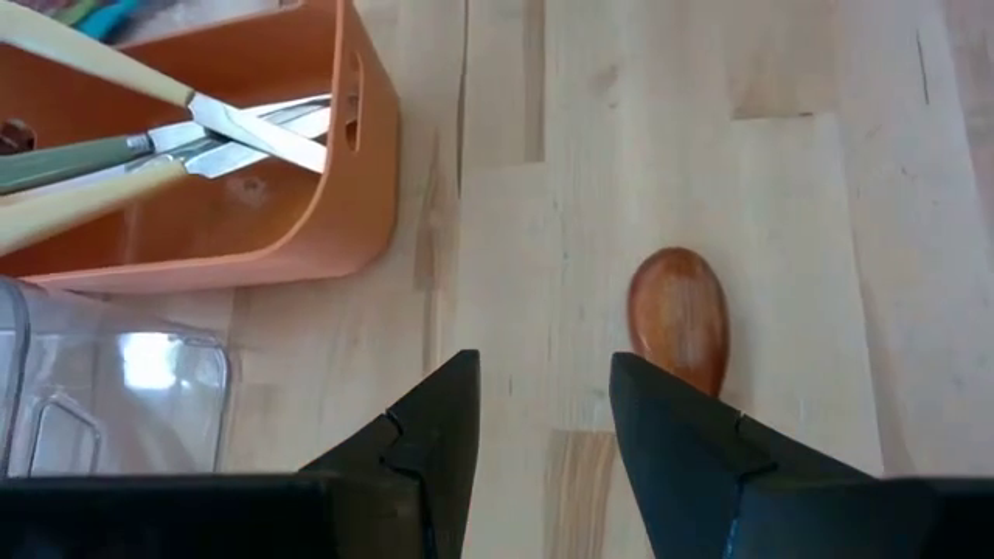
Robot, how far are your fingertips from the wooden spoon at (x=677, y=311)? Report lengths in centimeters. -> 11.8 cm
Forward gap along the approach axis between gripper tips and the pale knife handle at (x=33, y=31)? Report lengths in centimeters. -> 16.8 cm
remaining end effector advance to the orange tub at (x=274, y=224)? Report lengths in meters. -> 0.177 m
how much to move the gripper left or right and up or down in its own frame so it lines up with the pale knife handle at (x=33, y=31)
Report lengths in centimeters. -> 23.4 cm left; 8.7 cm up
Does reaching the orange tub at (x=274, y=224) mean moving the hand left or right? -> left
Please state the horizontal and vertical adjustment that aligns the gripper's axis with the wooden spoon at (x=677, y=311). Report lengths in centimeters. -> 6.3 cm right; 2.7 cm down
